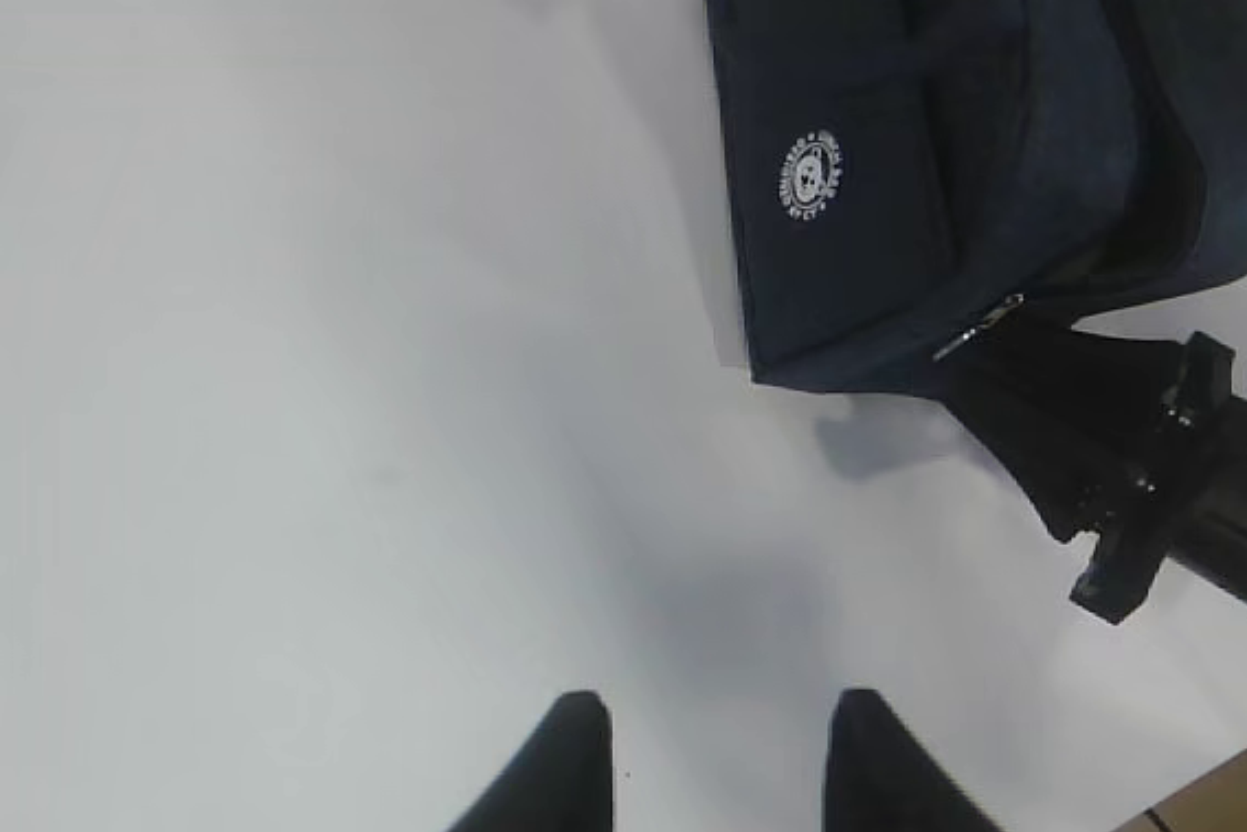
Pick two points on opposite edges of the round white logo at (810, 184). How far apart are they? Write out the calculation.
Real span ≈ 3.0 cm
Opposite edges: (810, 132), (810, 220)
Span in pixels = 220 - 132 = 88 px
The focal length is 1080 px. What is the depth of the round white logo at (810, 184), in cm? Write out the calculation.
Depth = focal length · real span / span in pixels = 1080 · 3.0 / 88 = 36.8 cm
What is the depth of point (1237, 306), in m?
0.560
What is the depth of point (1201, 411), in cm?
32.1
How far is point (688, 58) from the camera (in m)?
0.498
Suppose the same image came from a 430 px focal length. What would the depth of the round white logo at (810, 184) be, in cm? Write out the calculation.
Depth = focal length · real span / span in pixels = 430 · 3.0 / 88 = 14.7 cm
